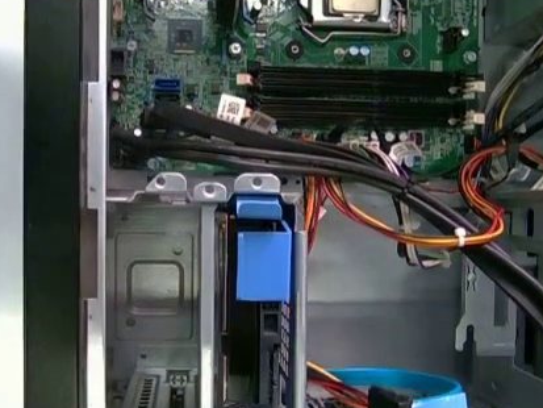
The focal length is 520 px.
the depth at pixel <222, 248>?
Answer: ~20.4 centimetres
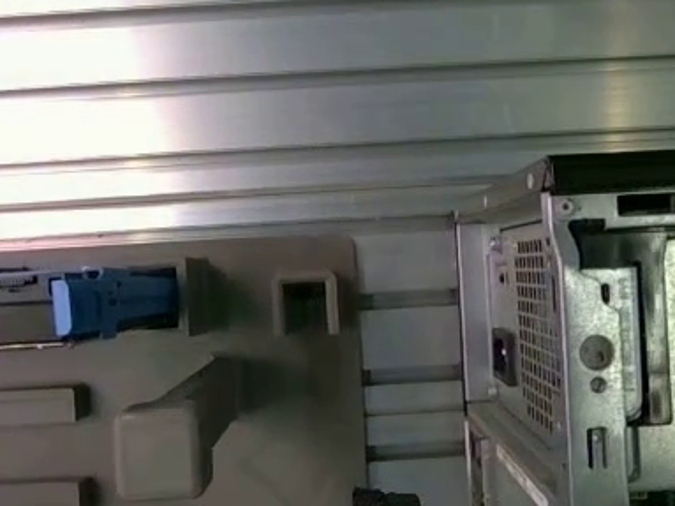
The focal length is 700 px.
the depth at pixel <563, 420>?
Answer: ~19.9 centimetres
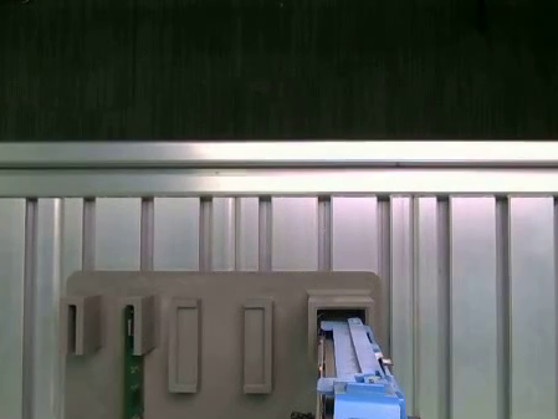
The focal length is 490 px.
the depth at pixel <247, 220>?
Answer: ~33.3 centimetres
